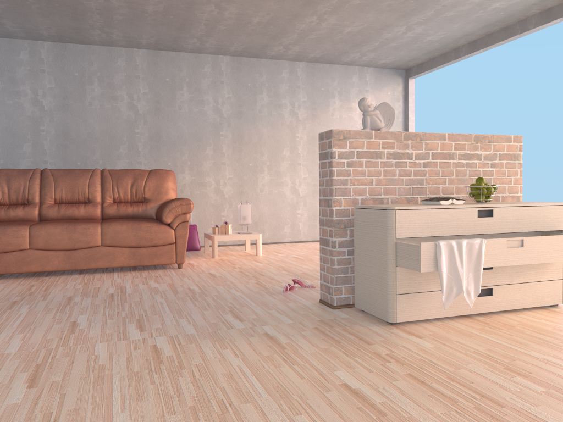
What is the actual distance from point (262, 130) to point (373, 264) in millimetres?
4167

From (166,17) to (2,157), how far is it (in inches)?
97.9

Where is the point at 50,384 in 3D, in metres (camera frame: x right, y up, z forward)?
(-0.85, -0.64, 1.79)

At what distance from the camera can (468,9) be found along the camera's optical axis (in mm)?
4785

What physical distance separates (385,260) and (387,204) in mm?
474

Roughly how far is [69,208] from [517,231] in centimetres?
391

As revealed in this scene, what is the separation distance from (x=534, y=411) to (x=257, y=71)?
18.4 feet

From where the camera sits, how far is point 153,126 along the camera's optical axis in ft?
19.8

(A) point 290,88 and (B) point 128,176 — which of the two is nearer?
(B) point 128,176

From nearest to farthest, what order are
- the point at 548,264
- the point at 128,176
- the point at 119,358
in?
the point at 119,358 < the point at 548,264 < the point at 128,176

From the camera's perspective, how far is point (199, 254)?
18.2 ft

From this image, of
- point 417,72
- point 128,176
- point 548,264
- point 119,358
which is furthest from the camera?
point 417,72

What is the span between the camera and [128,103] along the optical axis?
5.94 meters

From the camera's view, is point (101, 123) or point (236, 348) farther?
point (101, 123)

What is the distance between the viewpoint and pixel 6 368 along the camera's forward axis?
1.96 metres

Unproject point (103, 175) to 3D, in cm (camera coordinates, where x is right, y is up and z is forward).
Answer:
(-182, 37, 499)

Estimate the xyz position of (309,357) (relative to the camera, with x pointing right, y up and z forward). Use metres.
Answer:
(0.12, -0.61, 2.04)

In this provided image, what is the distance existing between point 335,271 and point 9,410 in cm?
179

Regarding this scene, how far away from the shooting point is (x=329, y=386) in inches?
68.2

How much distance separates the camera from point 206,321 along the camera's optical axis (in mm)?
2643

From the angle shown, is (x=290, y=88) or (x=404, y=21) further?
(x=290, y=88)

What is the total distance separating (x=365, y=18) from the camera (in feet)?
16.5

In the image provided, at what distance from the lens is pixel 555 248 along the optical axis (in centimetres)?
255
